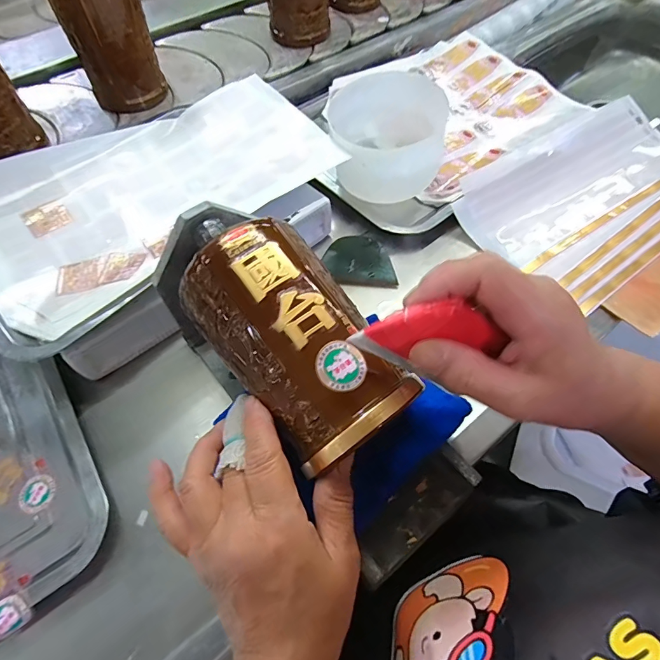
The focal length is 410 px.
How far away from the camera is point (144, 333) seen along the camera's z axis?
0.37m

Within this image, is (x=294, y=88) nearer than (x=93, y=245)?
No

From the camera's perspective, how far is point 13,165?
15.73 inches

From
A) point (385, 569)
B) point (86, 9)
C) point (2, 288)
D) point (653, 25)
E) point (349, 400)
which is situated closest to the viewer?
point (349, 400)

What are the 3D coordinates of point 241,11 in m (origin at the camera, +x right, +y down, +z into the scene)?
(-0.137, -0.493, 0.630)

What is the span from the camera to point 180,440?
1.193 feet

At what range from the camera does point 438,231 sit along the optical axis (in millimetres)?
442

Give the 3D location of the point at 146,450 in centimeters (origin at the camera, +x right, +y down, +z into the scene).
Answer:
(-15.7, 10.3, 34.9)

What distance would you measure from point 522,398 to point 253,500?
5.67 inches

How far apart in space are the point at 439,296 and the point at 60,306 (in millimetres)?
308

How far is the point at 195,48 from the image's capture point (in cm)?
58.5

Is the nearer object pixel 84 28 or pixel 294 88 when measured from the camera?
pixel 84 28

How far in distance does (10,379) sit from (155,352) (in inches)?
4.70

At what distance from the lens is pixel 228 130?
0.44m

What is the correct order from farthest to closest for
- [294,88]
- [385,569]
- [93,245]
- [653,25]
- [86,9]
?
[653,25], [294,88], [86,9], [93,245], [385,569]

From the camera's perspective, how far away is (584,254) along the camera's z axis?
422 millimetres

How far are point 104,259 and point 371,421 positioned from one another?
11.34 inches

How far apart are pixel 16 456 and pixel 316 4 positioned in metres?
0.64

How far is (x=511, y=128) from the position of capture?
1.710 ft

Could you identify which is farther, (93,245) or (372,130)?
(372,130)

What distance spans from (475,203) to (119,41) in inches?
17.23

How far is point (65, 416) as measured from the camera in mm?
325

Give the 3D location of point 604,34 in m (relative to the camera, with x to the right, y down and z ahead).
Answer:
(0.555, -0.598, 0.823)
